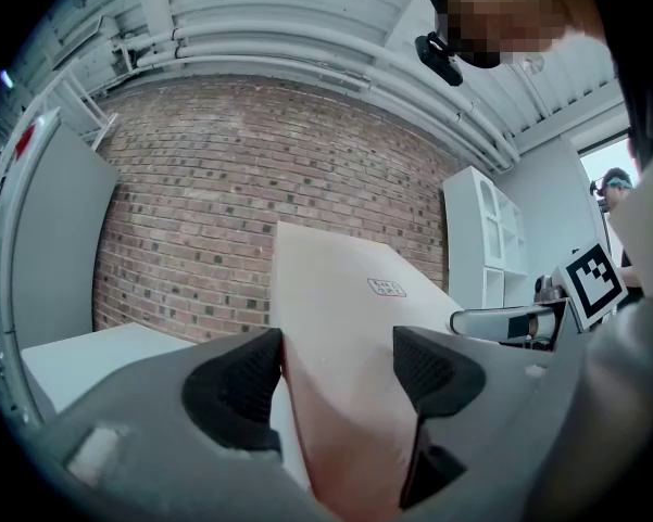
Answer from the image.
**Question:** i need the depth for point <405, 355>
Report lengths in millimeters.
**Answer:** 72 mm

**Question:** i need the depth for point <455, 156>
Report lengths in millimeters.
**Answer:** 1191 mm

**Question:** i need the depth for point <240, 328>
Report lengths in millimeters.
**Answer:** 672 mm

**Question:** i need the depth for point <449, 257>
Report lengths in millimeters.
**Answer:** 918 mm

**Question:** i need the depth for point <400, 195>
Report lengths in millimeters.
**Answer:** 934 mm

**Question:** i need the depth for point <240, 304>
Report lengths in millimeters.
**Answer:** 682 mm

